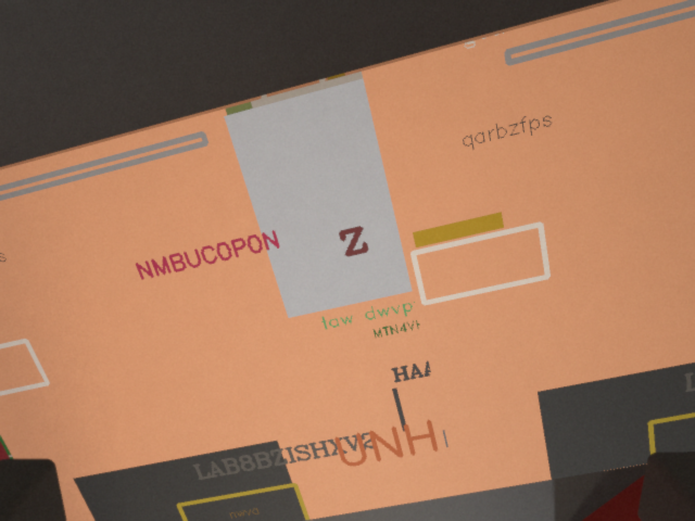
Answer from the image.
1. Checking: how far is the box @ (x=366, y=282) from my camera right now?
roughly 6.4 in
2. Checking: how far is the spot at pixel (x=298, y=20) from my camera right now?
roughly 7.0 in
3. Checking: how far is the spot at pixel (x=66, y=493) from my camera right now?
roughly 7.7 in
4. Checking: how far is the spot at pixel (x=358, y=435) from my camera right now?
roughly 7.1 in
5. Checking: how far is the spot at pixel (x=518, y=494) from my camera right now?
roughly 9.4 in
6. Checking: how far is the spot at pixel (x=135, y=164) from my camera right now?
roughly 6.0 in
